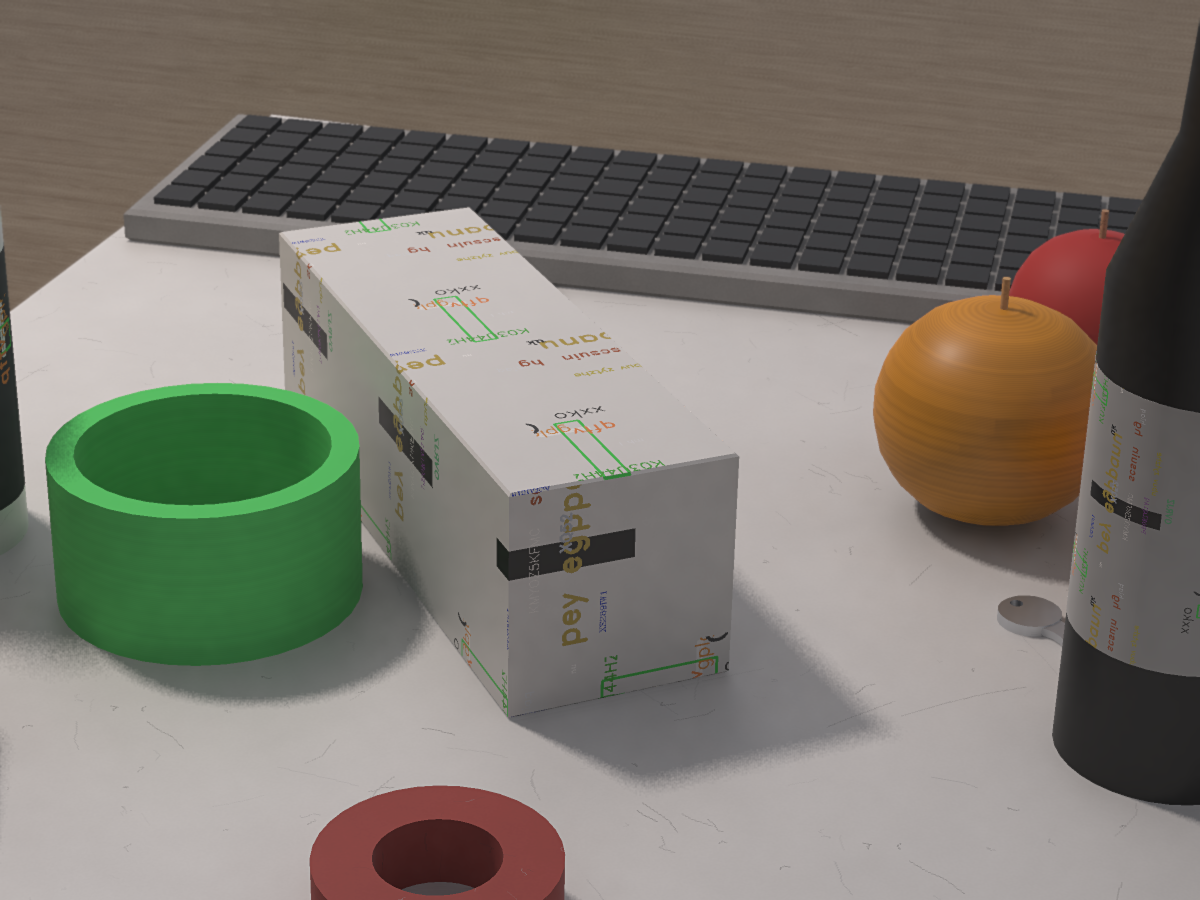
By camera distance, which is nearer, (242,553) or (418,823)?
(418,823)

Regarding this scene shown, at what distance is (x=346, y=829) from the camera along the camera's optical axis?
621 mm

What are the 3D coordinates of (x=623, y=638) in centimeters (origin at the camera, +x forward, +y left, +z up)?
(70.9, -0.7, -5.3)

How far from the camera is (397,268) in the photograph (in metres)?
0.818

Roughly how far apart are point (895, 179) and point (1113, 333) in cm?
43.6

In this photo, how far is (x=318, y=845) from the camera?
615 mm

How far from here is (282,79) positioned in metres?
3.251

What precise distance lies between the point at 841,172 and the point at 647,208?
0.096 meters

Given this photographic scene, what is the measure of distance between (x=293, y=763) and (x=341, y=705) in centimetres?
3.2

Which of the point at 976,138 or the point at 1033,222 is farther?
the point at 976,138

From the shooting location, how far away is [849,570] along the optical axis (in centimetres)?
78.7

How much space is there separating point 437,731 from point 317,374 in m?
0.174

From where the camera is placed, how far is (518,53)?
11.070 ft

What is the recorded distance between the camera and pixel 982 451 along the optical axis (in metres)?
0.776

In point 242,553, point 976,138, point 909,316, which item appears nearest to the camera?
point 242,553

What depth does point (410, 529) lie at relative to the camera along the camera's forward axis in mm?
761

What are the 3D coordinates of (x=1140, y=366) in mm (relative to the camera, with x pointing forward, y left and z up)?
(629, -135, 21)
